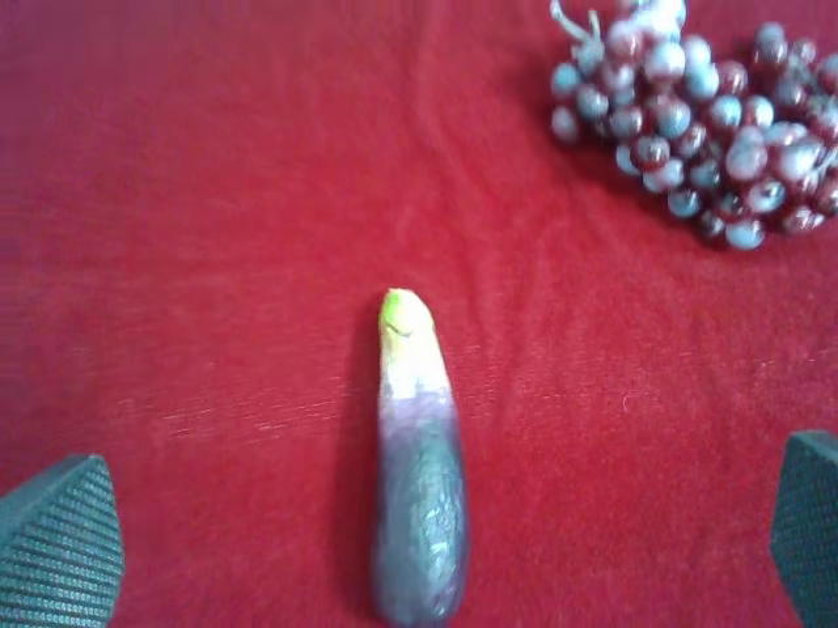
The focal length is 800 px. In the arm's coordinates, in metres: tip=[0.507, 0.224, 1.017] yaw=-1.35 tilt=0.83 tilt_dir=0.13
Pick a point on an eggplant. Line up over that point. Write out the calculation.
Eggplant: at (420, 552)
Spot straight below the gripper: (380, 607)
Offset right in the picture ≈ 0.017 m
Offset up in the picture ≈ 0.020 m
Picture right, in the arm's axes = (cos(yaw), sin(yaw)) = (cos(-1.35), sin(-1.35)) = (0.219, -0.976)
Picture up, in the arm's axes = (-sin(yaw), cos(yaw)) = (0.976, 0.219)
Move = offset right · picture right + offset up · picture up = 0.017 · (0.219, -0.976) + 0.020 · (0.976, 0.219) = (0.023, -0.012) m
New position = tip + move = (0.507, 0.224) + (0.023, -0.012) = (0.530, 0.212) m
Length of the move = √(0.023² + (-0.012)²) = 0.026 m
Lined up to begin with (within 0.02 m)? 0.026 ≥ 0.02, so no
